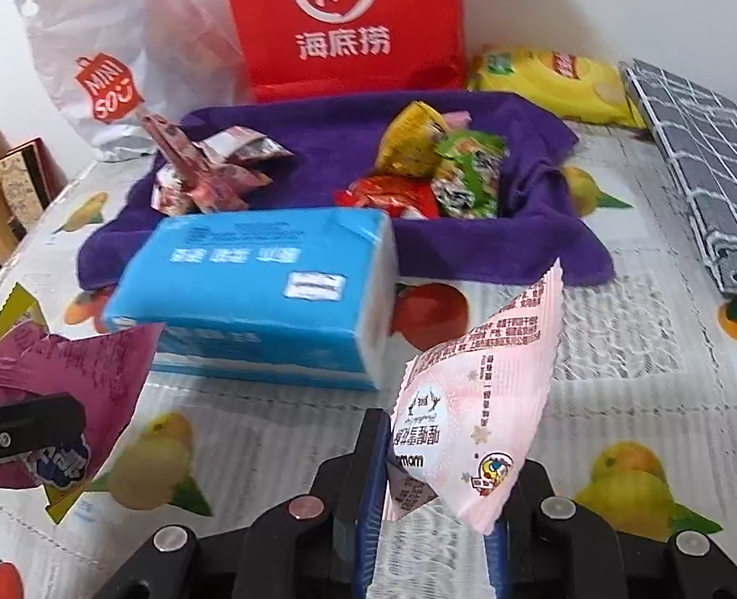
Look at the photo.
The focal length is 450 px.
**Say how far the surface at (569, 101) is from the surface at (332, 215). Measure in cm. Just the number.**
30.2

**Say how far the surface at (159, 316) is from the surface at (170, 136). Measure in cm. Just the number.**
14.6

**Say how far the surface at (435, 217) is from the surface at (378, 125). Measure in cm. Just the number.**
20.0

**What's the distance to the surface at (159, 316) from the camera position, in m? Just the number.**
0.214

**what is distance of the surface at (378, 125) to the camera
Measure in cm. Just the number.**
41.6

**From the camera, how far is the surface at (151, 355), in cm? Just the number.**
18.7

